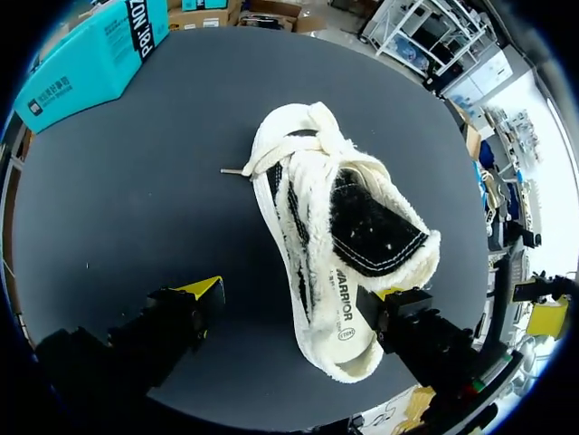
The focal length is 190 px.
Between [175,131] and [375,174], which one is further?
[175,131]

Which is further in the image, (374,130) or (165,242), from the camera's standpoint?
(374,130)

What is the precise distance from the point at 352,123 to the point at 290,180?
188 mm

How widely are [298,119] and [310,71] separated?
0.20 m

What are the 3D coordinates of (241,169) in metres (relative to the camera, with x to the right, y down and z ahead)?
(-0.049, -0.042, 0.179)

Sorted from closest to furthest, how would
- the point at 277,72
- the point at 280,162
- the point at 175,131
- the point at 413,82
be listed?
the point at 280,162 → the point at 175,131 → the point at 277,72 → the point at 413,82

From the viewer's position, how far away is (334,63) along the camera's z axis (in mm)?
270

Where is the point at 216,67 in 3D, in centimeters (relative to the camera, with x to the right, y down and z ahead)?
(-10.9, -21.1, 20.4)

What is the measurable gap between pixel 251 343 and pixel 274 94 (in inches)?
11.10

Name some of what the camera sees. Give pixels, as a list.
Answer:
- black tongue (373, 234)
- shoe (326, 236)
- shoebox (85, 59)

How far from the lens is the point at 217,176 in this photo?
0.562 ft

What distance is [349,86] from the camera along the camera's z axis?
25.8 centimetres

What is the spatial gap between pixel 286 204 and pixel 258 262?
0.08 metres

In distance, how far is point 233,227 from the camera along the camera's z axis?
0.541 ft

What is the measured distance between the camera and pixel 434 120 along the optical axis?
0.33 meters

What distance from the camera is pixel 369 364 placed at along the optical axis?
0.12 m

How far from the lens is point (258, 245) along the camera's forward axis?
0.548ft

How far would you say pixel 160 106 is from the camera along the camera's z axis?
17.0 centimetres
